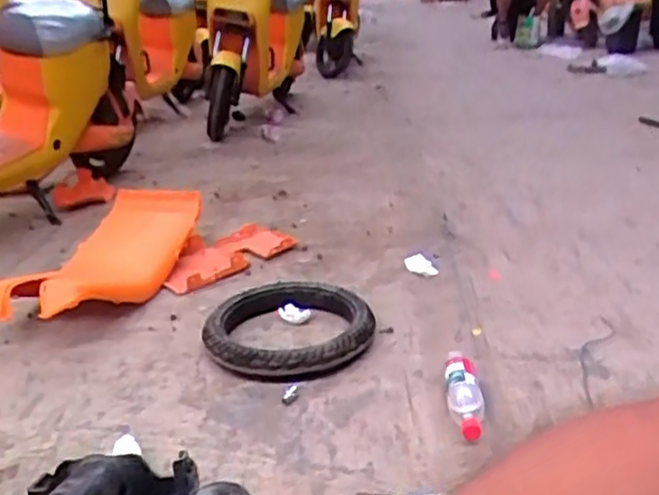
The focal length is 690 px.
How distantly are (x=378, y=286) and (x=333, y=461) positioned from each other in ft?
2.511

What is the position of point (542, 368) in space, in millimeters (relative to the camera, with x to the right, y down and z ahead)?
(430, 245, 1393)

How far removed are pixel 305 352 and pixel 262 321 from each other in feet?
0.859

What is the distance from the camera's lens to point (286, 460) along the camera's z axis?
113.7 cm

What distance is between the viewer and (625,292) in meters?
1.662

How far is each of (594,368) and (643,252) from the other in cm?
65.4

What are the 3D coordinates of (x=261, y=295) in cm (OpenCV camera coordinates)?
(-15.9, 11.3, 161.1)

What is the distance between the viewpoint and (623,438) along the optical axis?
29.3cm

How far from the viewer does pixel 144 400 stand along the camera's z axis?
4.275 ft

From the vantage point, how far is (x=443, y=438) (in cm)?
116.4

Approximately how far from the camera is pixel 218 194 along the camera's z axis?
252.1cm

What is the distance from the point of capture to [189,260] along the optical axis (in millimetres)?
1934

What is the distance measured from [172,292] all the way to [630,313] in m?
1.095

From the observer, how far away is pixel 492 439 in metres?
1.170

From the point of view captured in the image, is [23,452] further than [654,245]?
No

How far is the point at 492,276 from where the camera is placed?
1.808 metres

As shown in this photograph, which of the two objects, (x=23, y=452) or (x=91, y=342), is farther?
(x=91, y=342)

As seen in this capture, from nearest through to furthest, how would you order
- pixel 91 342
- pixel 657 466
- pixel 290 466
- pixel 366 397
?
pixel 657 466 < pixel 290 466 < pixel 366 397 < pixel 91 342

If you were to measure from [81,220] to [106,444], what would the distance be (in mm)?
1415

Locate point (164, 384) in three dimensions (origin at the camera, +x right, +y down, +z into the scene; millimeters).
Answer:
(-328, 272, 1375)

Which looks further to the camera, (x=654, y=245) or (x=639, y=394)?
(x=654, y=245)

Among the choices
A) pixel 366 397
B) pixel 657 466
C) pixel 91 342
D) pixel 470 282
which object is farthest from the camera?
pixel 470 282

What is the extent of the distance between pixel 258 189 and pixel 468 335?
1.294 meters
